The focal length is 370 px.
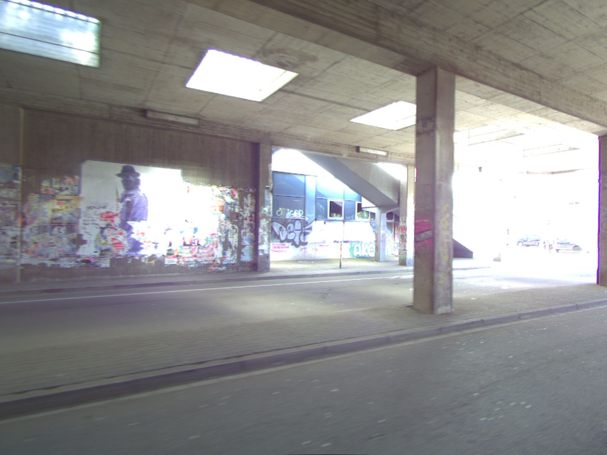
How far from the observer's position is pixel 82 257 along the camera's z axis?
1114 centimetres

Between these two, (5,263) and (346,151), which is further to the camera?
(346,151)

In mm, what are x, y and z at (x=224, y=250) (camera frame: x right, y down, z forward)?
(-2712, 762, 13104)

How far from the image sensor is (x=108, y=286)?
10.3 m

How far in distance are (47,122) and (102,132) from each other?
1.30 metres

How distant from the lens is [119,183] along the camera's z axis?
38.1ft

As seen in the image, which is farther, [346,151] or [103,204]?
[346,151]

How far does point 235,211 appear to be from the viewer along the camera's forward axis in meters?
13.3

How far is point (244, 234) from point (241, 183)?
69.1 inches

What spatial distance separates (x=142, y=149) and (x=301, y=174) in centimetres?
817

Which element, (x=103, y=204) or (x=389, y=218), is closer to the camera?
(x=103, y=204)

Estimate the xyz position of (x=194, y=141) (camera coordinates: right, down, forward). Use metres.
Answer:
(-3.56, -2.71, 12.62)

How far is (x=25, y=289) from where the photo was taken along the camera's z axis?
951 centimetres

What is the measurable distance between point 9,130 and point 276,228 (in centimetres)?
1014

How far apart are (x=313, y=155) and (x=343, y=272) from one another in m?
5.39

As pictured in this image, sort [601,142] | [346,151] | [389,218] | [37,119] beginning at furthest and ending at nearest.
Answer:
[389,218]
[346,151]
[37,119]
[601,142]

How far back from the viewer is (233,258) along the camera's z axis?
520 inches

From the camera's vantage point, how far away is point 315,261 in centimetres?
1738

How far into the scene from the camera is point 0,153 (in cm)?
1012

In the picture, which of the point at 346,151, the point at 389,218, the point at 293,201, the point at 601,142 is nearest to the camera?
the point at 601,142

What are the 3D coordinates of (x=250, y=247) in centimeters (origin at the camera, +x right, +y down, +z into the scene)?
(-185, 69, 1352)

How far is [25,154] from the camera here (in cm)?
1051

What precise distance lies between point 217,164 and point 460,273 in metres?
9.43
